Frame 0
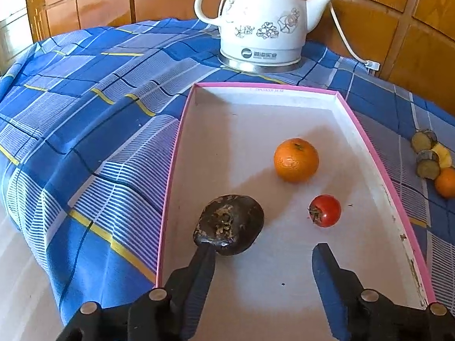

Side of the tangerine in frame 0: right.
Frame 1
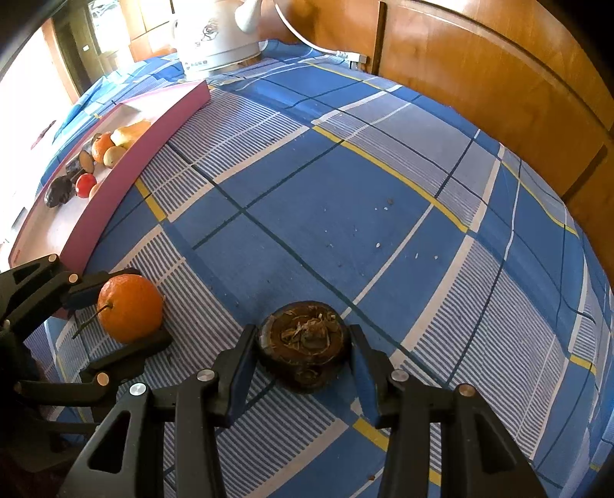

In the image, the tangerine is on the left.
